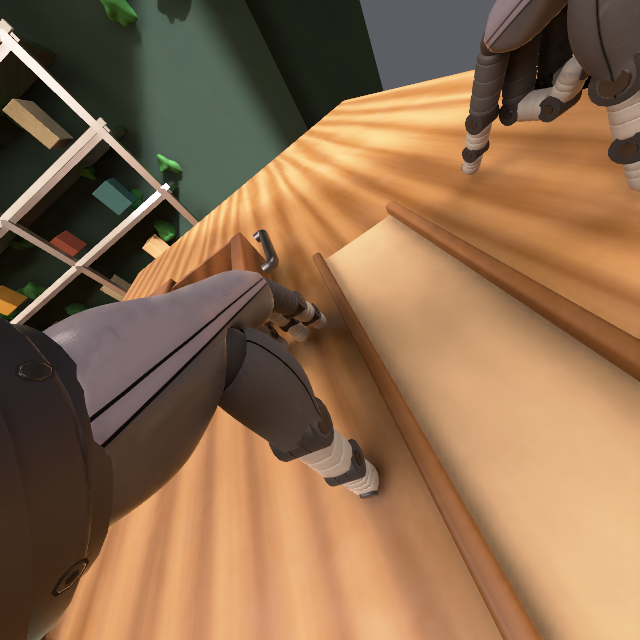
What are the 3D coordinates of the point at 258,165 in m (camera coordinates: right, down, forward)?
(-0.659, -1.655, 2.492)

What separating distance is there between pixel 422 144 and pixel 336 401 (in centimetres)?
36.6

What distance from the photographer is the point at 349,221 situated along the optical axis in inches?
12.06

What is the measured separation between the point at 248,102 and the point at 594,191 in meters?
2.931

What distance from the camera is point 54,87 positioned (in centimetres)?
153.6

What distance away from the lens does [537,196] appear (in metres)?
0.180

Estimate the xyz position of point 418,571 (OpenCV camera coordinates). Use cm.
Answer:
(4.3, 11.0, 10.1)

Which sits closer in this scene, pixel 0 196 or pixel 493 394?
pixel 493 394

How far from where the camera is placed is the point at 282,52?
235.3cm

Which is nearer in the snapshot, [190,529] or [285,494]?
[285,494]

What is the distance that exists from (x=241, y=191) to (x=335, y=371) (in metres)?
0.842

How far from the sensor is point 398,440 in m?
0.134

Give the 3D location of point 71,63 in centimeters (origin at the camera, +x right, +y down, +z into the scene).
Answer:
(-188.0, -194.0, 176.0)

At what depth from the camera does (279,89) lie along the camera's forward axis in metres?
2.186

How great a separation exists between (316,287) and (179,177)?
2.895m

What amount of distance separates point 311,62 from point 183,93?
1400 millimetres

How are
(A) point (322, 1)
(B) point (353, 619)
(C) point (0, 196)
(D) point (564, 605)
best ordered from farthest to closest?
(A) point (322, 1) → (C) point (0, 196) → (B) point (353, 619) → (D) point (564, 605)

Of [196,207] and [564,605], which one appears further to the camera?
[196,207]

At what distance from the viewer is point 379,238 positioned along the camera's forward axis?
0.227 metres

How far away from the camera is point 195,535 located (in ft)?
0.539

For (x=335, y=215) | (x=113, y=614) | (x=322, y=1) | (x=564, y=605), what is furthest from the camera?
(x=322, y=1)

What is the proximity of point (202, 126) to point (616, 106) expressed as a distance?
2957mm

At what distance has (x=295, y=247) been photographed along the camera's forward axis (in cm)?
34.4
